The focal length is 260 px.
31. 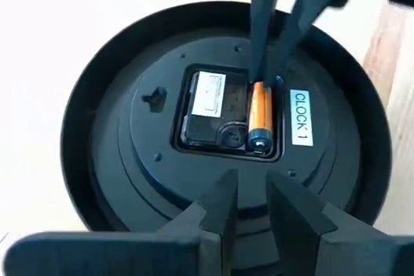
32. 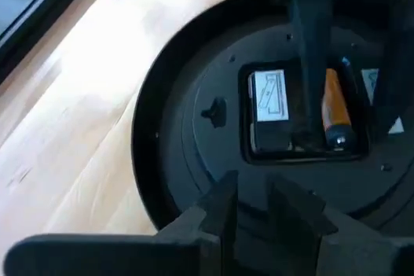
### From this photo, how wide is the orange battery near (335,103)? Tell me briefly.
Best guess: 1.3 cm.

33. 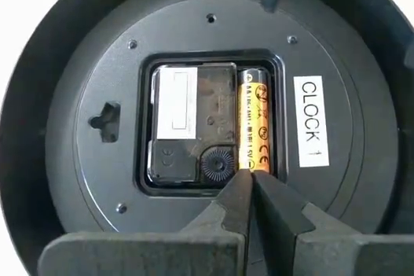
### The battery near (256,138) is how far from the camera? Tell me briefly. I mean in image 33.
Around 10.4 cm.

